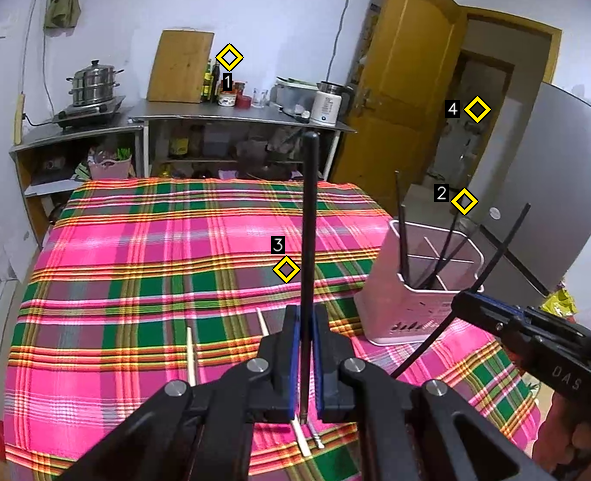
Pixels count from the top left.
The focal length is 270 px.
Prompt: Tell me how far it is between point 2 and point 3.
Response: 302 centimetres

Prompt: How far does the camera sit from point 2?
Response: 263 centimetres

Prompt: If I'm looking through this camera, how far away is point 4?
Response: 281 centimetres

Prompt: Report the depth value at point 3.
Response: 41 centimetres

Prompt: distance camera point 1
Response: 126 centimetres

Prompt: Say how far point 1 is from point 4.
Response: 345 centimetres

